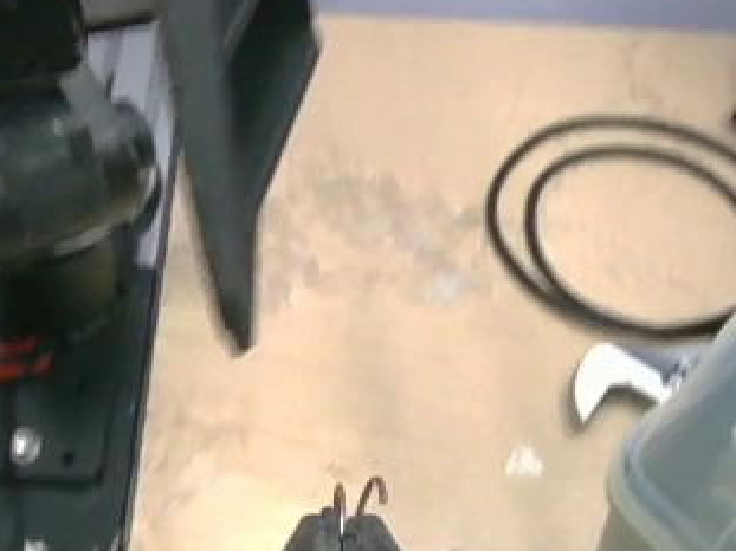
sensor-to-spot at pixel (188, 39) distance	129 millimetres.
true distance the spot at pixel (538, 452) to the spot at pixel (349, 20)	341 millimetres.
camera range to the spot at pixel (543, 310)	543 millimetres.
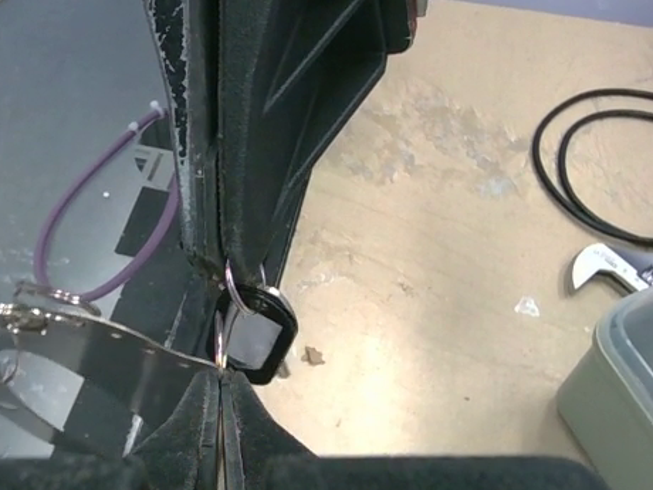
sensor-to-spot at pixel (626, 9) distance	657 millimetres.
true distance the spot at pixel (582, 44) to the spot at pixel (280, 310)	580 millimetres.
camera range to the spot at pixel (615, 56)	628 millimetres.
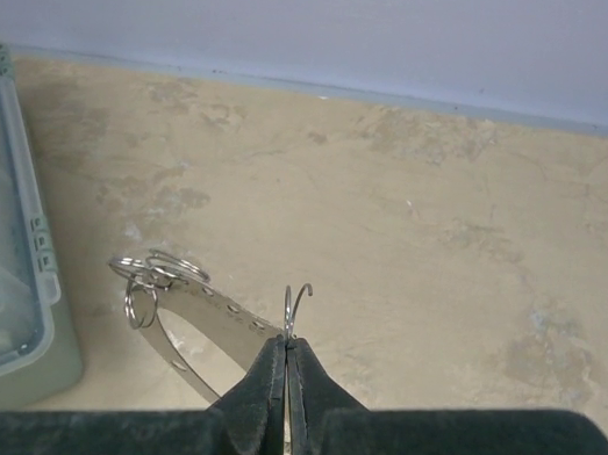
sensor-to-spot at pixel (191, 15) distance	630 millimetres.
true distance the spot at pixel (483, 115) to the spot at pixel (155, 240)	418 millimetres.
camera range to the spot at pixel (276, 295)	493 millimetres.
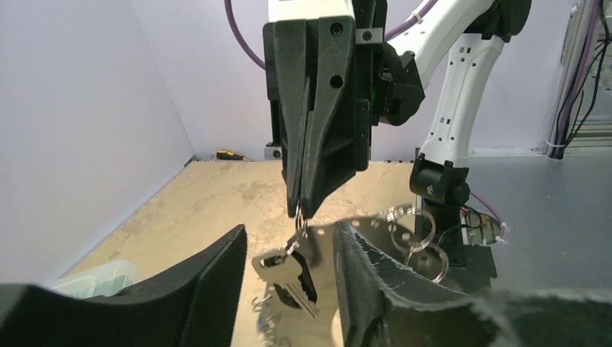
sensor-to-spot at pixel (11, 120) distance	593 millimetres.
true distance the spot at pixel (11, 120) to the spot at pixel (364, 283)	792 millimetres.
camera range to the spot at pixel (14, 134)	598 millimetres.
